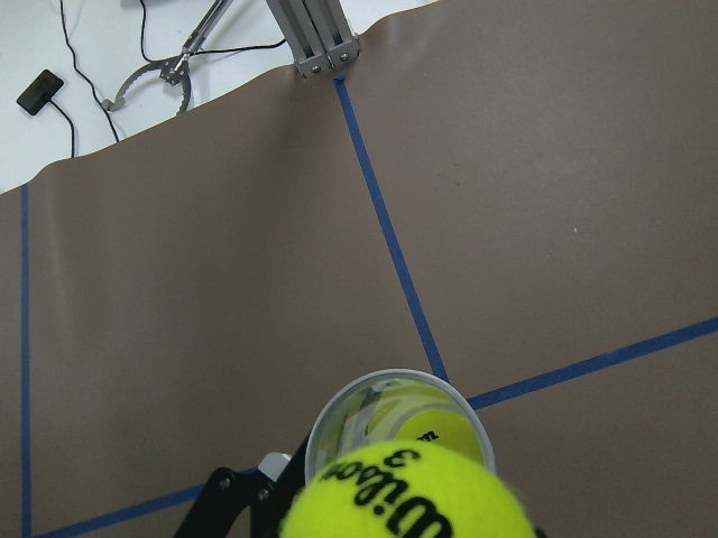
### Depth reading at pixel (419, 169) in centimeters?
49.2 cm

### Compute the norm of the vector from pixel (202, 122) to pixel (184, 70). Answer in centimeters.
23.0 cm

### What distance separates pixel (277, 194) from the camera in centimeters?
52.5 cm

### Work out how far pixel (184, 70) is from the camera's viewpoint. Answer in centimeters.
76.0 cm

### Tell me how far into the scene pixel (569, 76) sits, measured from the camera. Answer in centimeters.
48.2 cm

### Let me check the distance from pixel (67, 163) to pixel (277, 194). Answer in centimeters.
28.3 cm

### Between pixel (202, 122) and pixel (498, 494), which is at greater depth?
Pixel (202, 122)

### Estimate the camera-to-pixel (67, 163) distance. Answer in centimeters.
61.6 cm

